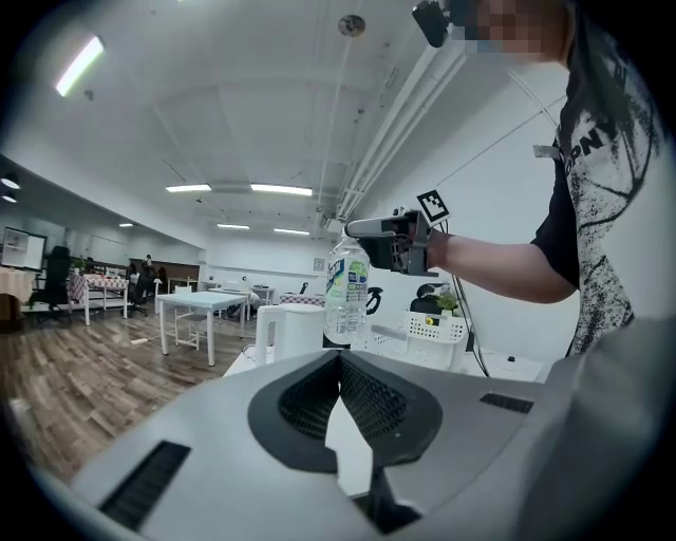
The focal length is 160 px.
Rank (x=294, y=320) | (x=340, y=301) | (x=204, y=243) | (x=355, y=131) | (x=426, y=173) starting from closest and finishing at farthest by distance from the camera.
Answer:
(x=340, y=301), (x=294, y=320), (x=426, y=173), (x=355, y=131), (x=204, y=243)

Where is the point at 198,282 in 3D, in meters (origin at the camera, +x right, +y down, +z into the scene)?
(-5.789, 0.438, 5.372)

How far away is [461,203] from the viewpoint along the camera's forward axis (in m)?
1.132

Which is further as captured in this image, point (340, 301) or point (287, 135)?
point (287, 135)

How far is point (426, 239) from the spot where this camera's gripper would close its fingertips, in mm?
220

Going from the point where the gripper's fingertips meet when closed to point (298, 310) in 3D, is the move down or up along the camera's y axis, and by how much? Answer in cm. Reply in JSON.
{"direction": "down", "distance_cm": 4.3}

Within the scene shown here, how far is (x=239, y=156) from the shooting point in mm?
2739

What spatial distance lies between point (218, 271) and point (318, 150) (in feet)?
18.797

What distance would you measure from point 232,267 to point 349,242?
21.906 feet

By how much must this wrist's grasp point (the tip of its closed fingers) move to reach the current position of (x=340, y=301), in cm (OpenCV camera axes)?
(-0.4, -0.8, 13.0)

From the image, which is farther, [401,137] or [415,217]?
[401,137]

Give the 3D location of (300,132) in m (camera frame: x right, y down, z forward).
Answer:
(-0.675, -2.520, 2.303)

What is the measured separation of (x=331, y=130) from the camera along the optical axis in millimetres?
1742

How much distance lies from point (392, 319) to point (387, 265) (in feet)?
1.049

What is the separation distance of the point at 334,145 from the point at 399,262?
129.01 inches

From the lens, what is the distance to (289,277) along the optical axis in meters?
5.979

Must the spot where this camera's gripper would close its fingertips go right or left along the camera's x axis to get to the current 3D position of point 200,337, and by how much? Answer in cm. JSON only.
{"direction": "left", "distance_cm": 236.0}

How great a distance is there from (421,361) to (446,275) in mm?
1357

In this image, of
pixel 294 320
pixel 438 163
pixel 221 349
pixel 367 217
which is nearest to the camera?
pixel 294 320

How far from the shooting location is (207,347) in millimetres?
1876

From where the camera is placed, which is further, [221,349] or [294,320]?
[221,349]

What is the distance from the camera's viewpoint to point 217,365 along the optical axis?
1.508 metres

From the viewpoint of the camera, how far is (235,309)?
402.6 centimetres

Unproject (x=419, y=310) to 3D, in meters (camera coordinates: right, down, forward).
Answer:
(0.797, 0.371, 1.437)

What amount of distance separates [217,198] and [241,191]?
1115 millimetres

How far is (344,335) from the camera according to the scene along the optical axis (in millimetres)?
245

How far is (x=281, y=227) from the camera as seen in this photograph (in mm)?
5632
